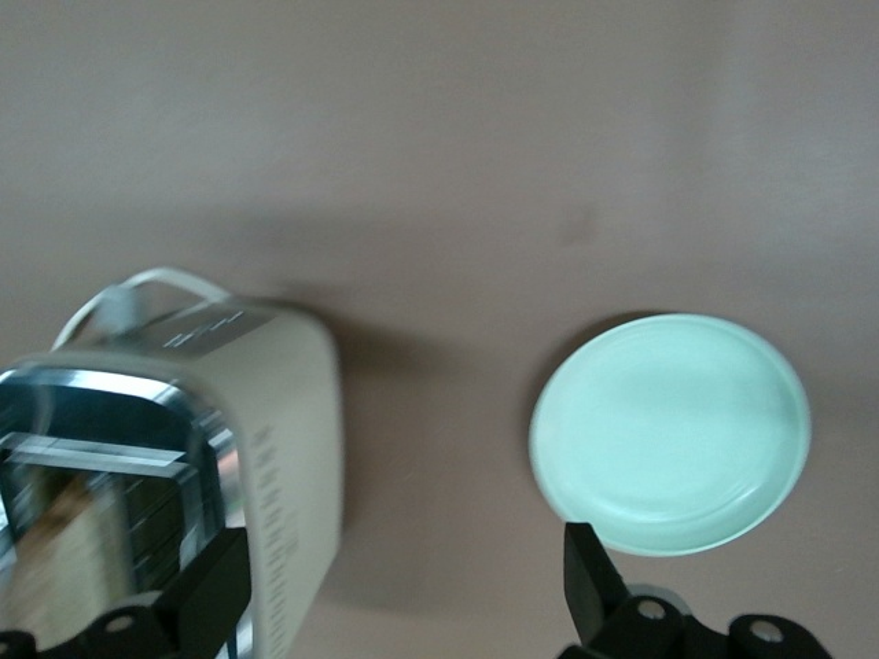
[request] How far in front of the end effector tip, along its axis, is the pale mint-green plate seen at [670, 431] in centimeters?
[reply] about 25.2 cm
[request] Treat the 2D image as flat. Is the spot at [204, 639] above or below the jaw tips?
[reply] below
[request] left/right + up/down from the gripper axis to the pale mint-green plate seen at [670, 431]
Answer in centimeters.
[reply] right 18.9 cm; down 3.6 cm
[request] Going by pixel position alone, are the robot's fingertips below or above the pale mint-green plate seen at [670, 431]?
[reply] below
